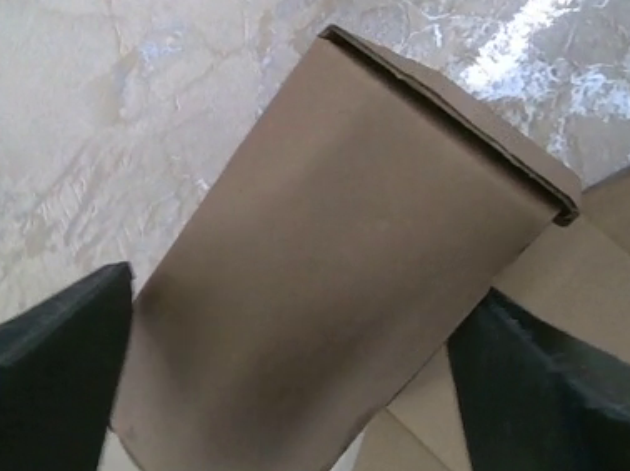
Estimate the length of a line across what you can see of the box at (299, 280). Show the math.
Real size: about 5.7 cm
Edge pixels: (206, 195), (409, 380)
Apparent size = sqrt((409 - 206)^2 + (380 - 195)^2) = 275 px
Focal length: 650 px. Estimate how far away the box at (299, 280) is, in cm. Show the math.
Depth = focal length * real size / apparent size = 650 * 5.7 / 275 = 13.5 cm
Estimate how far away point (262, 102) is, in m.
0.246
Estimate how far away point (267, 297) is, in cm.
13.6
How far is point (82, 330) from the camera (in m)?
0.116
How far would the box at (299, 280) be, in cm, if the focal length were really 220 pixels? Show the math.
Depth = focal length * real size / apparent size = 220 * 5.7 / 275 = 4.6 cm
